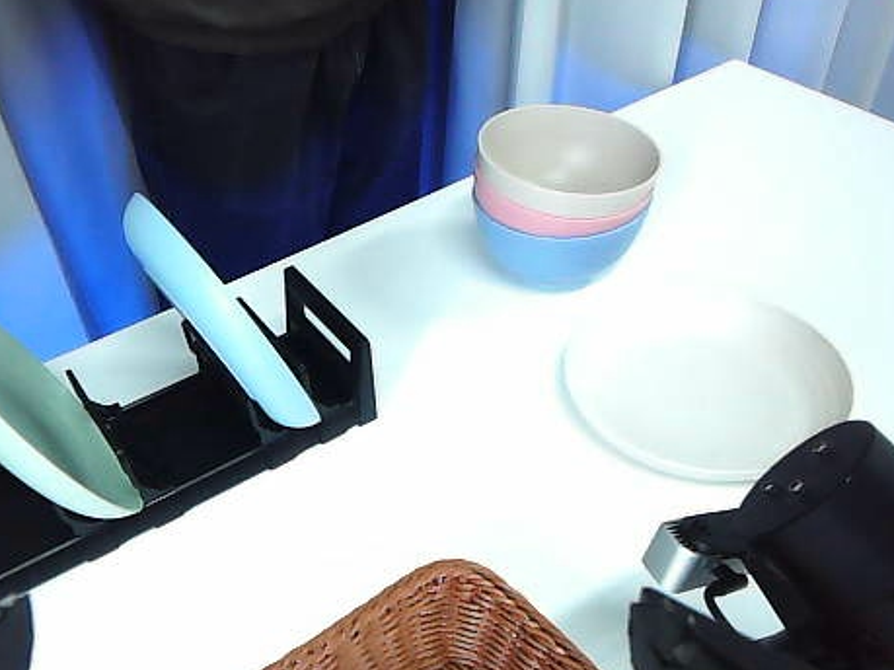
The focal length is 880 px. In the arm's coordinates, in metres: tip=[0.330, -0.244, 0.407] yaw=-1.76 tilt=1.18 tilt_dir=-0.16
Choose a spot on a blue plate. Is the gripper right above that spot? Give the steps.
Blue plate: at (215, 306)
Where the gripper would land: below the picture
Offset right in the picture ≈ -0.088 m
Offset up in the picture ≈ 0.371 m
Picture right, in the arm's axes = (cos(yaw), sin(yaw)) = (cos(-1.76), sin(-1.76)) = (-0.188, -0.982)
Picture up, in the arm's axes = (-sin(yaw), cos(yaw)) = (0.982, -0.188)
Move = offset right · picture right + offset up · picture up = -0.088 · (-0.188, -0.982) + 0.371 · (0.982, -0.188) = (0.381, 0.017) m
New position = tip + move = (0.330, -0.244) + (0.381, 0.017) = (0.711, -0.227) m
Length of the move = √(0.381² + 0.017²) = 0.381 m
Lined up (within 0.02 m)? 0.381 ≥ 0.02, so no
